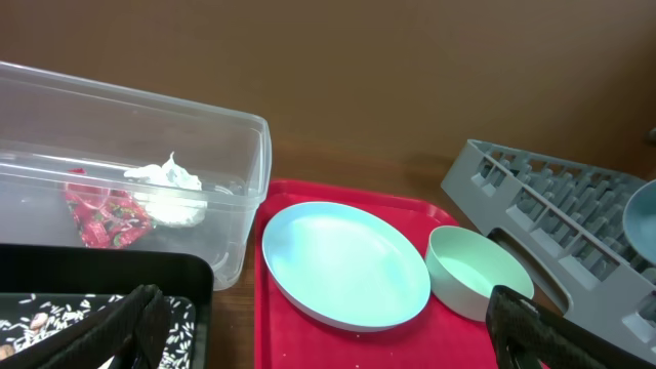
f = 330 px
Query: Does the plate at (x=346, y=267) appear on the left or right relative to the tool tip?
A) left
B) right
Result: B
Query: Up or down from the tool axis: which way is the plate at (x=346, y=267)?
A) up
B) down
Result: B
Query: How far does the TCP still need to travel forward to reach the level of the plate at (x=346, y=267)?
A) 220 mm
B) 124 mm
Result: A
